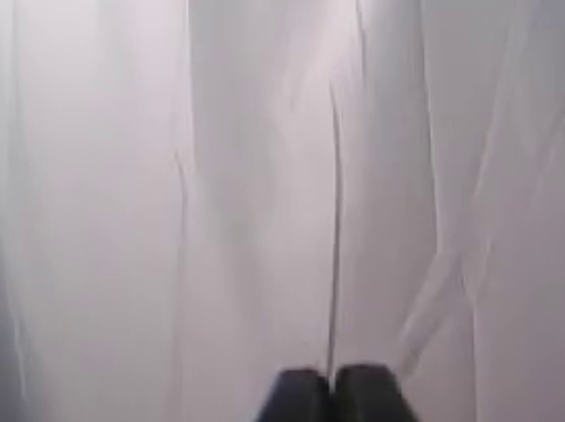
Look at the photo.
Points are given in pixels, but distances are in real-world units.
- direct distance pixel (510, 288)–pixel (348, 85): 23.5 cm
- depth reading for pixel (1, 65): 112.0 cm
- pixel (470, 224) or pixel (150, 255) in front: pixel (470, 224)
